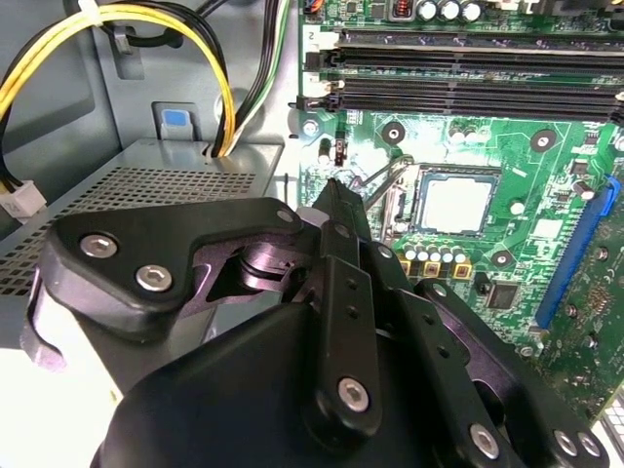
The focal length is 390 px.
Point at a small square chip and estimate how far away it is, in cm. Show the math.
Location: (503, 292)
Edge pixels: (491, 292), (514, 299)
Apparent size = √((514 - 491)² + (299 - 292)²) = 24 px
Physical size ≈ 1.5 cm
Distance = focal length · physical size / apparent size = 390 · 1.5 / 24 = 24.4 cm
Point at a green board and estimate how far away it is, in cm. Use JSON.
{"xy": [581, 360], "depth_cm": 20.9}
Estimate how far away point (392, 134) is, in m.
0.200
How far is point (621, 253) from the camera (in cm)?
18.5
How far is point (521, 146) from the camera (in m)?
0.197
